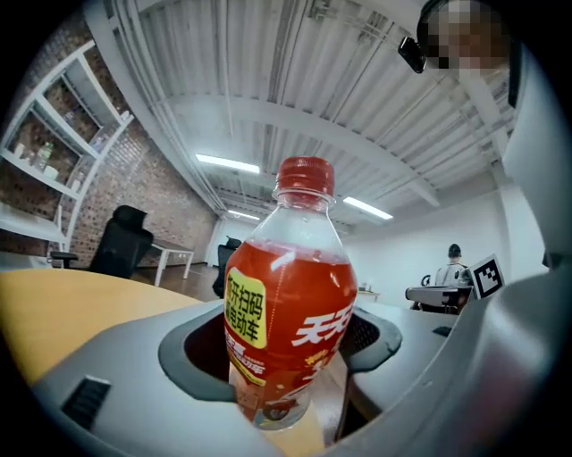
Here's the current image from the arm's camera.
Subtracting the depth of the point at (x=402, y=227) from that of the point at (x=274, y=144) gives -1.6 ft.
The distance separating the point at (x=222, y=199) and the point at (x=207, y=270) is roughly 7.4 ft.
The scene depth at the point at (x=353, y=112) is 3.6 ft.
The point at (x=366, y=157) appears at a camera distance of 4.5 ft.
